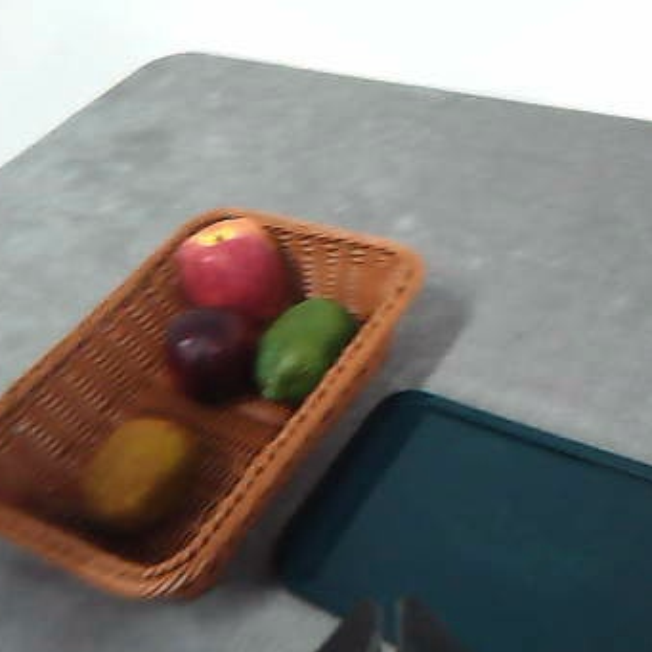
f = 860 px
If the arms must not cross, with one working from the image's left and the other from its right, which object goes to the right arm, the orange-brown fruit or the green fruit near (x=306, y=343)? the green fruit
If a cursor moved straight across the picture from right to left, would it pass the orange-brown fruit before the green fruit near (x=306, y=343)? no
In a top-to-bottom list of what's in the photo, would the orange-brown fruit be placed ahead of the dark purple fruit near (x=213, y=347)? no
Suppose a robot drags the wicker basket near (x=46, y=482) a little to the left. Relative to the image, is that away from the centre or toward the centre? away from the centre
